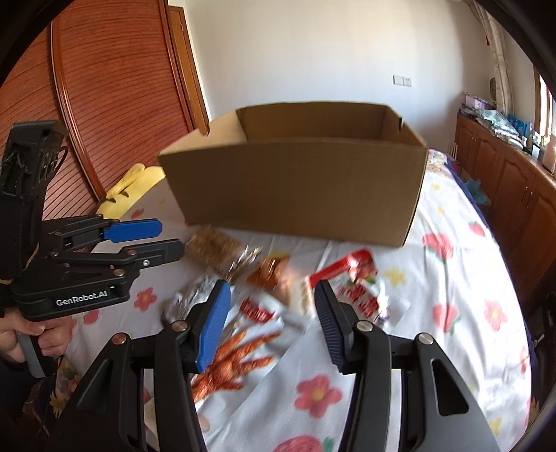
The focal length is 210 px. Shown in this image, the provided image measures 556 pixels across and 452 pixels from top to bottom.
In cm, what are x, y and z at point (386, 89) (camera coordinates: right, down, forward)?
(97.1, -121.2, 131.8)

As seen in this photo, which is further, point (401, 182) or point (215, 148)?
point (215, 148)

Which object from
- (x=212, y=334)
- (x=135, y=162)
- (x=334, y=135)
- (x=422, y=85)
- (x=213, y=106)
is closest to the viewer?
(x=212, y=334)

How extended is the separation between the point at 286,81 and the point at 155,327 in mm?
1980

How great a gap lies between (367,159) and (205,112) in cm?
219.2

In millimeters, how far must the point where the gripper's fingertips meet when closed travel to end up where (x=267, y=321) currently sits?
52

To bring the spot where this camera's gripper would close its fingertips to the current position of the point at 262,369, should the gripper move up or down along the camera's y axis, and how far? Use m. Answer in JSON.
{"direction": "down", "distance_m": 0.063}

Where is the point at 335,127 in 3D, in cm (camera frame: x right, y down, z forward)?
(11.4, -19.1, 34.5)

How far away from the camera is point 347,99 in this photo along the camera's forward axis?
4.948 feet

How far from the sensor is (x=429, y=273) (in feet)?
0.590

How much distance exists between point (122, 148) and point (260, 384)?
96.7cm

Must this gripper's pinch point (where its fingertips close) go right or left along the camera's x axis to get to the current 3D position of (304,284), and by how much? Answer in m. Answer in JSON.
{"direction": "right", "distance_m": 0.028}

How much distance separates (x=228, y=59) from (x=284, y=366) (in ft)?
7.214

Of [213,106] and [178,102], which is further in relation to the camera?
[213,106]

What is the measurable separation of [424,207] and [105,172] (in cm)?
99.1

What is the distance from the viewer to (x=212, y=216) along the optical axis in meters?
0.277

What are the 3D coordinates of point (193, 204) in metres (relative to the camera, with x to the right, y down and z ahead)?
(-0.106, -0.038, 0.272)

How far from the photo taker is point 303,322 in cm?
15.6

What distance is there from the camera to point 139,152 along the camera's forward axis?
0.788m

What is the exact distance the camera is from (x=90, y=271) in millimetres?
93

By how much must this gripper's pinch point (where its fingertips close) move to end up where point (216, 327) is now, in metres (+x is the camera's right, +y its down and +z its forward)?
(-0.026, 0.006, -0.042)

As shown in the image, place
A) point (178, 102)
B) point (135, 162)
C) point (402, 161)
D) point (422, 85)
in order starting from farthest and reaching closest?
point (422, 85) > point (178, 102) > point (135, 162) > point (402, 161)

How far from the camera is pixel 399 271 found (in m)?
0.192

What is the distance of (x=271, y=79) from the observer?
61.13 inches

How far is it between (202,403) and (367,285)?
0.169m

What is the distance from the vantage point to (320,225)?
0.229 m
